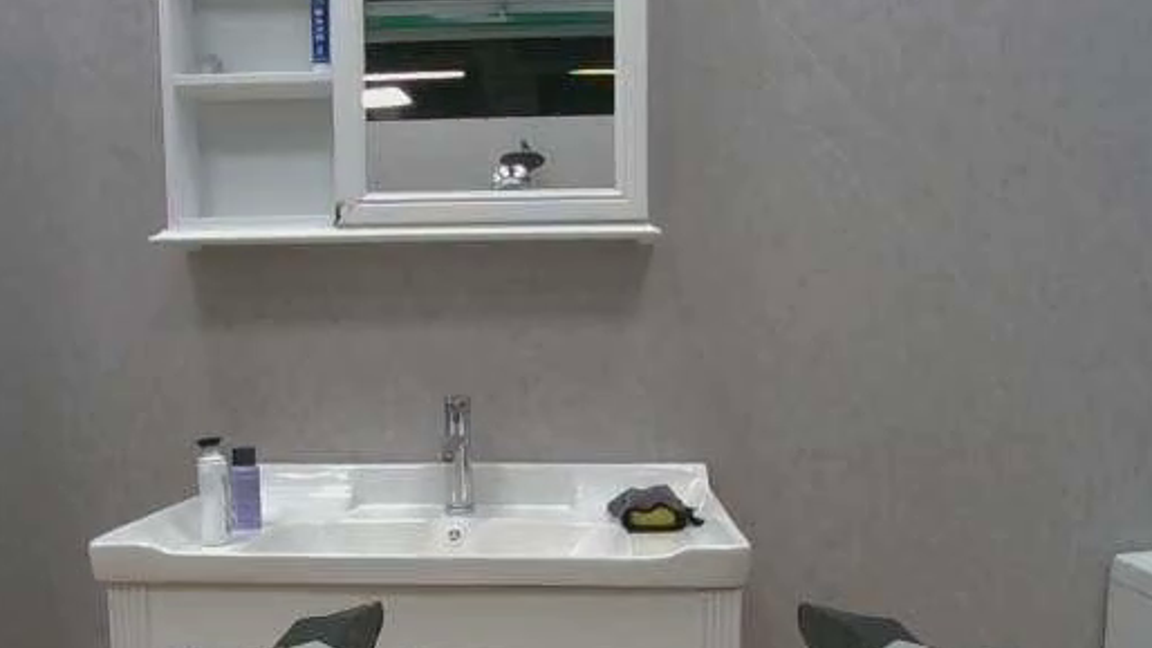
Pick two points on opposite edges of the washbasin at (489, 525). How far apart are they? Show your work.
Actual size ≈ 79.8 cm
Endpoints: (124, 525), (734, 525)
Size in pixels = 734 − 124 = 610 px
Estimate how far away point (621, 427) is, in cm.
129.2
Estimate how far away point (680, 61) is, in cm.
123.4
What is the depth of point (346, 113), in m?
1.18
